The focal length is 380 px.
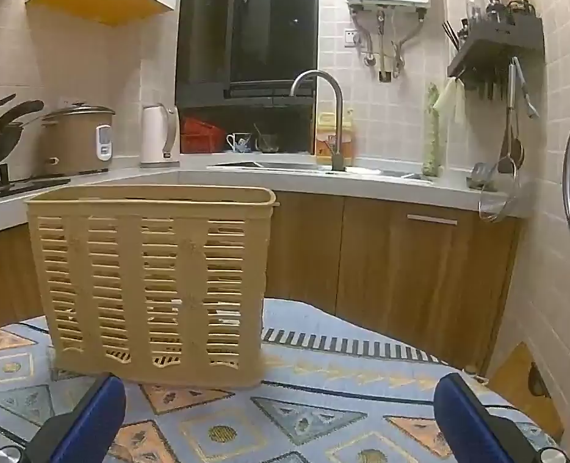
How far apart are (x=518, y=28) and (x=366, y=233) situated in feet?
2.37

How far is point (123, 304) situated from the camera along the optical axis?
0.25m

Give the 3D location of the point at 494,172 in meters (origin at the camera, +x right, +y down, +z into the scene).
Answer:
(0.568, -0.176, 0.909)

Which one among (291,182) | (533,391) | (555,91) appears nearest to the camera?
(533,391)

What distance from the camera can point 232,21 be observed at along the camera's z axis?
1.62 meters

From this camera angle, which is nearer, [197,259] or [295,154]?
[197,259]

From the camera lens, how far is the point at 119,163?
4.774ft

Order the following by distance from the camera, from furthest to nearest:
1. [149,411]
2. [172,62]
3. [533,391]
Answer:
[172,62]
[533,391]
[149,411]

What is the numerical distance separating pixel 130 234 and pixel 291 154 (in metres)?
1.47

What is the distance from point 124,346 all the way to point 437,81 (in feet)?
5.06

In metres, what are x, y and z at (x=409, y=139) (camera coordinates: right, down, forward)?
(0.517, -0.391, 1.483)

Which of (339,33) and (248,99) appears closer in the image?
(339,33)

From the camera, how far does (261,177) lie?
3.536ft

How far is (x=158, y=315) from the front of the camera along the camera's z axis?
0.831ft

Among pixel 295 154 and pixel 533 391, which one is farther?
pixel 295 154

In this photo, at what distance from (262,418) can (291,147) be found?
1524mm

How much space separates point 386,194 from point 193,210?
0.83 m

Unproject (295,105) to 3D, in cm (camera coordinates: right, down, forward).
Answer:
(4.5, -56.9, 163.2)

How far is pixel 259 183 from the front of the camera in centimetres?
108.2

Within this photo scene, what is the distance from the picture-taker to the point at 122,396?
0.10 m

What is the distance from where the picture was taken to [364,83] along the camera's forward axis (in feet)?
4.87

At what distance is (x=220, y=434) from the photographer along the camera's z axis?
22.4cm

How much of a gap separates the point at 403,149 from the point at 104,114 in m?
1.16
